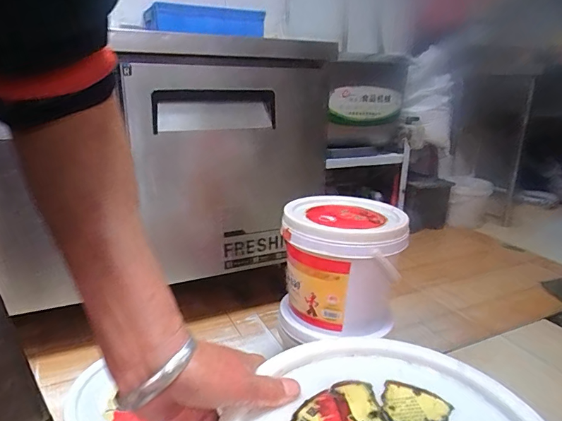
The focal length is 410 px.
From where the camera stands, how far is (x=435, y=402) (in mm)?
338

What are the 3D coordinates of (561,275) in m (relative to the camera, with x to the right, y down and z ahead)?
(1.035, 0.241, 1.528)

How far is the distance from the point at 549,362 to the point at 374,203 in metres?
0.68

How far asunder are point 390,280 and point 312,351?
0.42 metres

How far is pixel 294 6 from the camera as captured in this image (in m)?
1.75

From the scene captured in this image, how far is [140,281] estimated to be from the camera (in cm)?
29.3

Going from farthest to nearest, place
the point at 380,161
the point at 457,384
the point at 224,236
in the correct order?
1. the point at 380,161
2. the point at 224,236
3. the point at 457,384

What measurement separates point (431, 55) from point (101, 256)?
1.83 m

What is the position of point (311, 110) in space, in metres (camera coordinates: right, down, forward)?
(0.092, -0.307, 1.275)

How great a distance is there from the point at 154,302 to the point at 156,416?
0.268 ft

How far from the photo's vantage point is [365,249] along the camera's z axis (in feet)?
2.43

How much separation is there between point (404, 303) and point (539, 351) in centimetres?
41.2

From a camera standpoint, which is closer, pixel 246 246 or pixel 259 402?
pixel 259 402

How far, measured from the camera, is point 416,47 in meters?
1.84

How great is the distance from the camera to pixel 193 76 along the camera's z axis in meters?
1.33

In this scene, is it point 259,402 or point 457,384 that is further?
point 457,384

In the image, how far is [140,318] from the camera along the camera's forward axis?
28.5 centimetres

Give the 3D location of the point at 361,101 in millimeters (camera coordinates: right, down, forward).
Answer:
(323, -440, 1671)

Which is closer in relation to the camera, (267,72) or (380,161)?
(267,72)

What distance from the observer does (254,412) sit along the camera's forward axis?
1.048 feet

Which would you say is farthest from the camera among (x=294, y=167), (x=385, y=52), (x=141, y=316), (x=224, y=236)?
(x=385, y=52)

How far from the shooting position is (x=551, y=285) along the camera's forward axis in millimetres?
1567

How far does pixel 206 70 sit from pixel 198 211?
45.2cm
